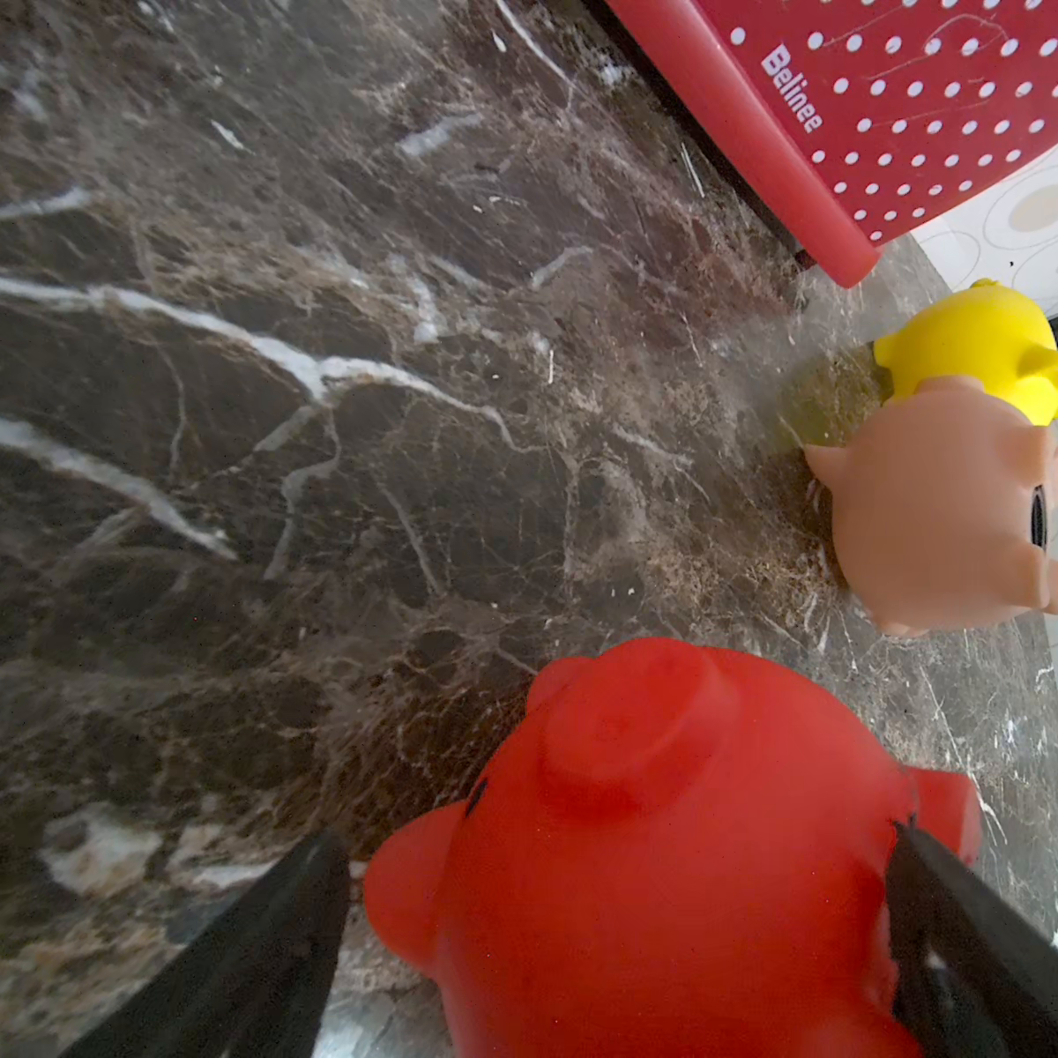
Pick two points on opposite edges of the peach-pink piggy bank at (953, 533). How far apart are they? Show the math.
True size ≈ 11.5 cm
Opposite edges: (925, 380), (970, 626)
Size in the image = √((970 − 925)² + (626 − 380)²) = 250 px
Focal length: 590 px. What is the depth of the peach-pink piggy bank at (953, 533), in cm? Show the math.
Distance = focal length × true size / size in the image = 590 × 11.5 / 250 = 27.1 cm
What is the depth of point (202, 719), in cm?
12.1
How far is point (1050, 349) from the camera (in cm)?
37.6
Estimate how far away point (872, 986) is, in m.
0.085
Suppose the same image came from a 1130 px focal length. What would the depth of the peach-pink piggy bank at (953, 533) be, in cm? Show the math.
Distance = focal length × true size / size in the image = 1130 × 11.5 / 250 = 52.0 cm
